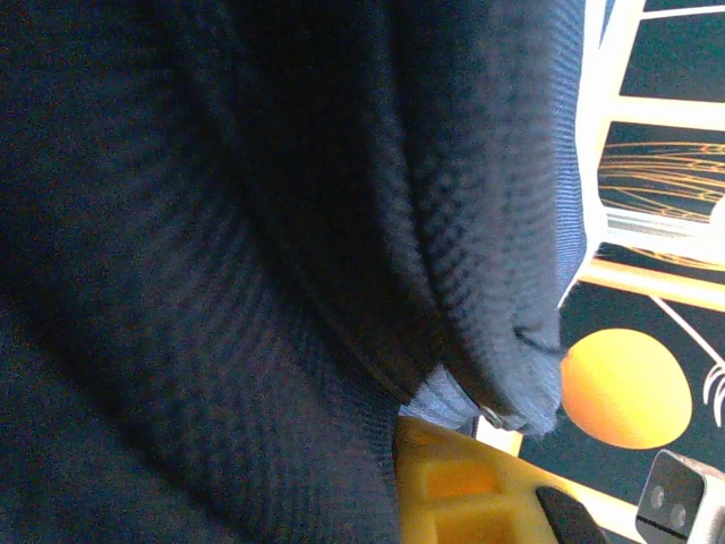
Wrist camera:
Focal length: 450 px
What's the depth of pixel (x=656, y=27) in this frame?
I'd say 43.3 centimeters.
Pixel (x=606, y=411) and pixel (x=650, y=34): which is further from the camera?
I think pixel (x=606, y=411).
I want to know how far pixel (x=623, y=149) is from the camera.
59.8 centimeters.
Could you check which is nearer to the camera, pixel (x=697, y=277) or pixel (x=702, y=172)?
The closer one is pixel (x=702, y=172).
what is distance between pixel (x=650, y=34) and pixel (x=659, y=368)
That's roughly 47.4 centimeters.
